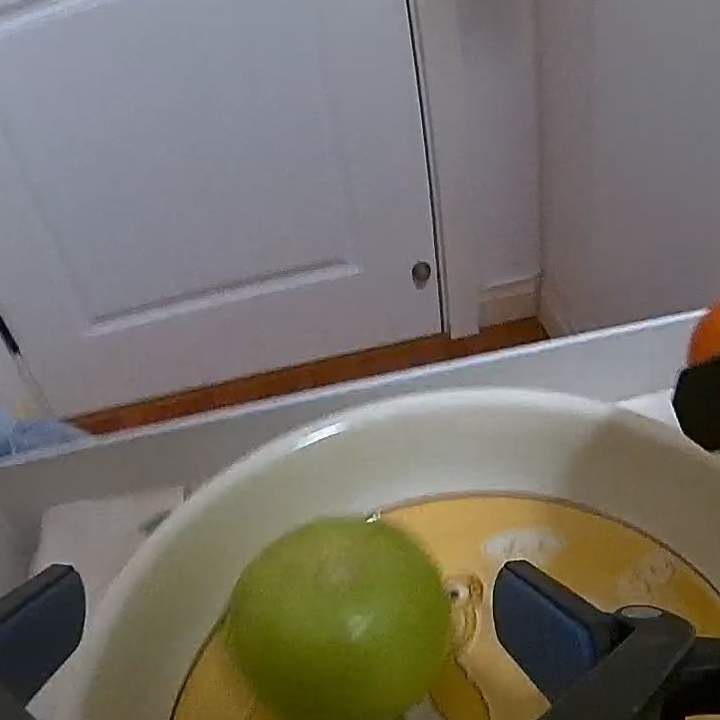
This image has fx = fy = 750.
1. Determine whether the green apple is narrower than 2.7 centimetres. Return JSON.
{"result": false}
2. Measure the green apple seen at (x=341, y=624) to the cream bowl seen at (x=615, y=435), straight line. Use centimeters. Return JSON.
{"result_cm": 10.1}
3. Say the depth of the cream bowl. Use centimeters. Return JSON.
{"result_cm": 19.8}
